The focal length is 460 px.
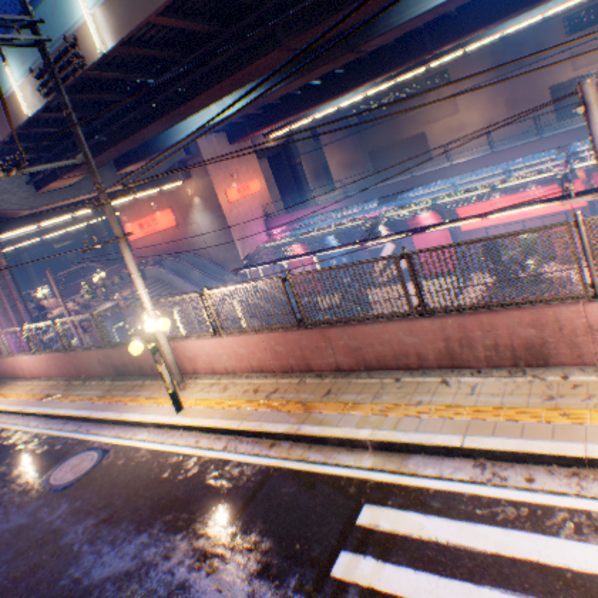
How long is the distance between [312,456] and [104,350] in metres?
9.10

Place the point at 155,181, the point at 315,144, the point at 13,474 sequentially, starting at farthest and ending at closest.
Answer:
the point at 315,144 → the point at 155,181 → the point at 13,474

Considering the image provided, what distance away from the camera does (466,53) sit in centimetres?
4363

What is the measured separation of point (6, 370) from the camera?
18942 millimetres

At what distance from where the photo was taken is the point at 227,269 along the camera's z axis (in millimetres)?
35741

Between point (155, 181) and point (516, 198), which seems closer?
point (516, 198)

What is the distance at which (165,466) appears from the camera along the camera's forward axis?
29.1ft

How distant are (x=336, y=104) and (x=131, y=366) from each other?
29.1m

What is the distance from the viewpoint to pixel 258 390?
400 inches

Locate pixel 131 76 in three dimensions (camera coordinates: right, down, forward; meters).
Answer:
(-5.85, -7.76, 14.67)

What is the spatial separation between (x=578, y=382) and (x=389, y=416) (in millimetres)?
2709

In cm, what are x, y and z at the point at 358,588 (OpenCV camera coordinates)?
(59, 308, 533)

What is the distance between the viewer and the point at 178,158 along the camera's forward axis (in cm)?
3113

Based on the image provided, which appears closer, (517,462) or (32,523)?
(517,462)

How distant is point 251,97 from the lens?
2039 centimetres

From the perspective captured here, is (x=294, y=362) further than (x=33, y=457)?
No

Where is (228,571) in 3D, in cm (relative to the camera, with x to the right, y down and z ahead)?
(-93, 341, 606)

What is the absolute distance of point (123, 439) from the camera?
10554 mm

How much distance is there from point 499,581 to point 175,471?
5572 mm

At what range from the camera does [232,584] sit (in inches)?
231

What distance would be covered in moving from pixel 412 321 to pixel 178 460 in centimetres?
513

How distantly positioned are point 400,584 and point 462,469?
5.96ft

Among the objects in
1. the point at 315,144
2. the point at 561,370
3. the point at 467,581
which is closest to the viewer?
the point at 467,581
